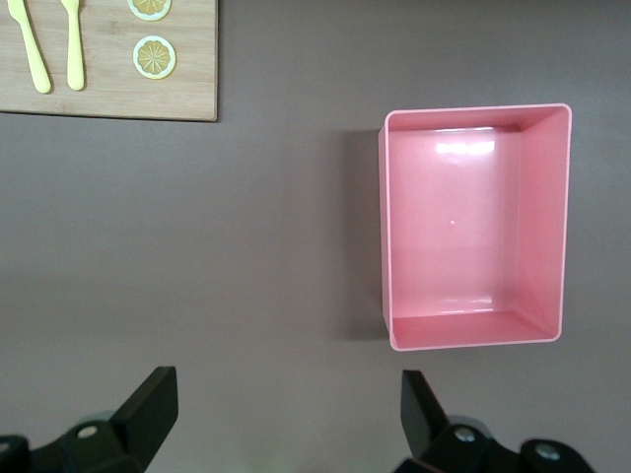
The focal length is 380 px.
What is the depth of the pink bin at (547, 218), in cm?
51.8
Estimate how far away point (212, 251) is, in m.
0.600
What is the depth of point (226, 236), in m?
0.597
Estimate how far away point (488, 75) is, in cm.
56.9
